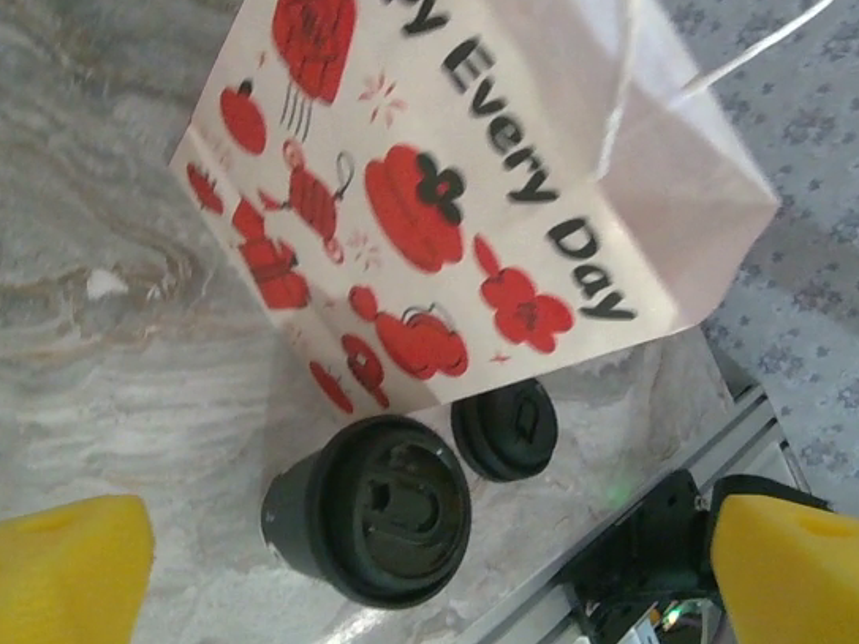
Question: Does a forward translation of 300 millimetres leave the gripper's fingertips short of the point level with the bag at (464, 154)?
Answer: no

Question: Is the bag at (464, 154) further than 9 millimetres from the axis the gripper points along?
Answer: yes

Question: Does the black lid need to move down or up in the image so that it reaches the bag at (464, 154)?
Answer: up

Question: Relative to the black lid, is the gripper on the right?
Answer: yes

